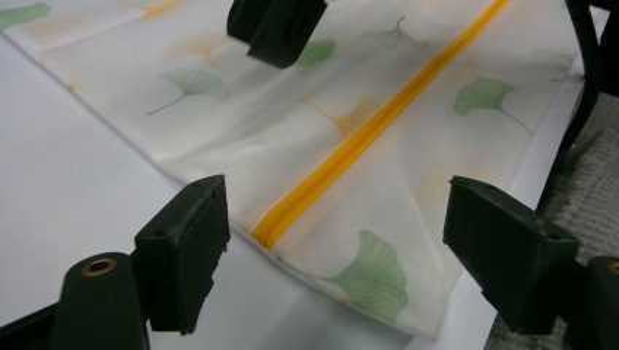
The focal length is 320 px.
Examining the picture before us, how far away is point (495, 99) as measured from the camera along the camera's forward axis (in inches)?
9.36

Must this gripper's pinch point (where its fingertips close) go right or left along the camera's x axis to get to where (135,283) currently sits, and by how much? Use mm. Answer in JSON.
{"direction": "left", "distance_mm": 43}

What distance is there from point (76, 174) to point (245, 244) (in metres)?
0.112

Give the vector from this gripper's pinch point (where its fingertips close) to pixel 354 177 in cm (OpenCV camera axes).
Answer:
(1.6, -0.6, 7.3)

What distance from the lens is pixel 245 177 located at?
0.608 feet

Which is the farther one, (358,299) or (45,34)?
(45,34)

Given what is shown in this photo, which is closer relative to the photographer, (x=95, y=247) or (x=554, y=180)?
(x=95, y=247)

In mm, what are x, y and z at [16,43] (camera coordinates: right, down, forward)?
(-240, -108, 258)

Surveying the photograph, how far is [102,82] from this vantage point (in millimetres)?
234

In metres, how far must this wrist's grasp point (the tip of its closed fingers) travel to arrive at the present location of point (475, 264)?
0.048

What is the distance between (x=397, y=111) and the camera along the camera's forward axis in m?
0.224

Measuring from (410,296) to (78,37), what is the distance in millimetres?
325

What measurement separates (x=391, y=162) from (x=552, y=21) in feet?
0.897

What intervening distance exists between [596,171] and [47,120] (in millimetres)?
367

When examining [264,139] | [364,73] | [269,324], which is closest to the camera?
[269,324]

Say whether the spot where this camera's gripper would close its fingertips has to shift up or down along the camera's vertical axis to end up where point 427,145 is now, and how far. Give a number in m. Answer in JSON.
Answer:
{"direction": "up", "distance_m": 0.027}

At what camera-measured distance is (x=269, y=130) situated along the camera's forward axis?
8.23 inches

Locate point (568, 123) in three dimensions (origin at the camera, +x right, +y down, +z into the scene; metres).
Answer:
(0.192, -0.039, 0.234)

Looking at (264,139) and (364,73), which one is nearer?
(264,139)

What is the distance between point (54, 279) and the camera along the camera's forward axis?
148 mm

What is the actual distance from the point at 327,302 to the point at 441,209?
0.273ft

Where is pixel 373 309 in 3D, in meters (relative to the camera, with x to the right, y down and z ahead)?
(0.029, 0.061, 0.143)

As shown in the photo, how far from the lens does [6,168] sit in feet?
0.603

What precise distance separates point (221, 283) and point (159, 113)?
0.131 metres

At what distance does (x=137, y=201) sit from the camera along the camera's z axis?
0.571 ft

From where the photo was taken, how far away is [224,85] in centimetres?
23.9

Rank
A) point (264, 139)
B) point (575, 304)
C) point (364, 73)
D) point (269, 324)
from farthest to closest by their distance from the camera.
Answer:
point (364, 73) → point (264, 139) → point (269, 324) → point (575, 304)
